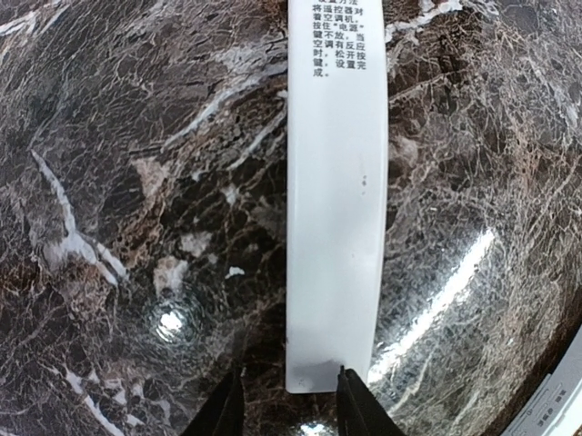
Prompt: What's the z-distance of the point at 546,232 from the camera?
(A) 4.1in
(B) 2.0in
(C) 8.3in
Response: A

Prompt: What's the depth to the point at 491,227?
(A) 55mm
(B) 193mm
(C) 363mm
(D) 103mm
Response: D

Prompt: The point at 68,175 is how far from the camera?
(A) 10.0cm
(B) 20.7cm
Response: A

